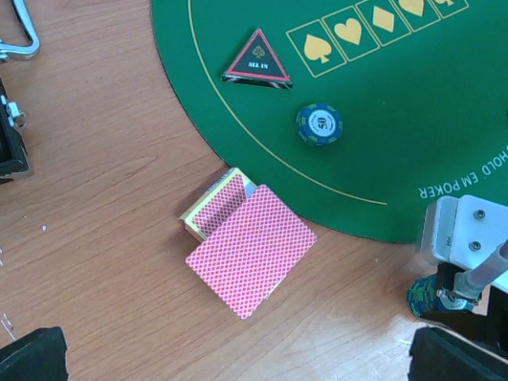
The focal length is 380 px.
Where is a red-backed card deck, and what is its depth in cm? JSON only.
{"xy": [244, 259], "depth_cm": 28.8}
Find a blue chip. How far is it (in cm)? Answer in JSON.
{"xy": [319, 121], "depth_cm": 34.4}
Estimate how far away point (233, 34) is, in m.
0.36
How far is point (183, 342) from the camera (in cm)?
30.0
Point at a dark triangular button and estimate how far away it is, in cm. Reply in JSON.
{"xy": [256, 66], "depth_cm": 34.8}
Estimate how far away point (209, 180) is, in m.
0.33
